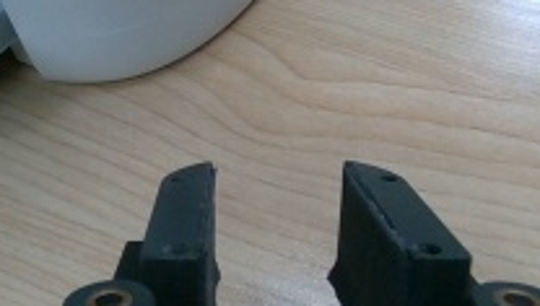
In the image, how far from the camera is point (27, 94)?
0.173m

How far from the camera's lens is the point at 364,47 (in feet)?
0.606

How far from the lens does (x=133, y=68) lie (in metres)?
0.170

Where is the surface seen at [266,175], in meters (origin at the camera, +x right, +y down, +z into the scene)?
(-0.001, 0.006, 0.153)

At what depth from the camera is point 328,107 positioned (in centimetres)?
16.8

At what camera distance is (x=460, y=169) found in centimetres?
15.4

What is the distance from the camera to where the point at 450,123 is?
16.4 cm

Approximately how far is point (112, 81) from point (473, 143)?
0.108 meters

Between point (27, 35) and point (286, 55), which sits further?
point (286, 55)

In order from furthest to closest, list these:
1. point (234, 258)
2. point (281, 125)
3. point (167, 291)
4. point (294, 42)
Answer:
point (294, 42) > point (281, 125) > point (234, 258) > point (167, 291)

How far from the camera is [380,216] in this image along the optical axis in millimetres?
83

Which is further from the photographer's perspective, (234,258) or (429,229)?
(234,258)

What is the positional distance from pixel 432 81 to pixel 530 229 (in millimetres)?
54

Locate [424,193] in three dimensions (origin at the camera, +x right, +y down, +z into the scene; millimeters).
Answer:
(40, 11, 149)

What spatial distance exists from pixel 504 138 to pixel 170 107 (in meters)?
0.095

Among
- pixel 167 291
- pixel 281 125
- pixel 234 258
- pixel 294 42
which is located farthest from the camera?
pixel 294 42

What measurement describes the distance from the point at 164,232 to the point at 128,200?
0.074 meters

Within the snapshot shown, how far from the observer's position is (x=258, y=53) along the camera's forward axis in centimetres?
18.4

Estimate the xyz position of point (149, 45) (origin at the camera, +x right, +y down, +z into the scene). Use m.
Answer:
(-0.036, -0.032, 0.166)

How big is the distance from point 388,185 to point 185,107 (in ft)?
0.296

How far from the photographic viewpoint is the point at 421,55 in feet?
0.597

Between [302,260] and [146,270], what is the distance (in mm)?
70

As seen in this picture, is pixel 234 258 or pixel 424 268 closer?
pixel 424 268
